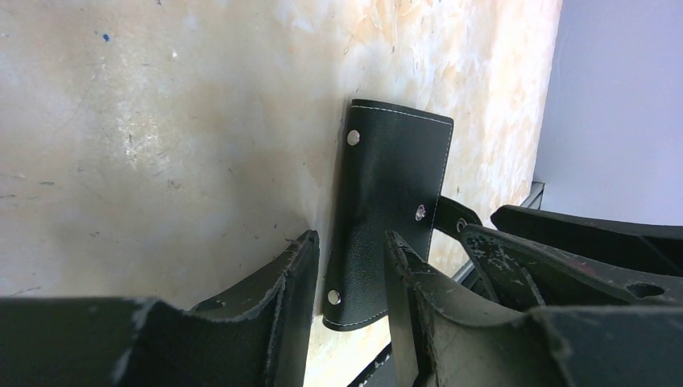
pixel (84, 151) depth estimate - 0.083 metres
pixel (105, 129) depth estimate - 0.085 metres
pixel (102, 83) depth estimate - 0.083 metres
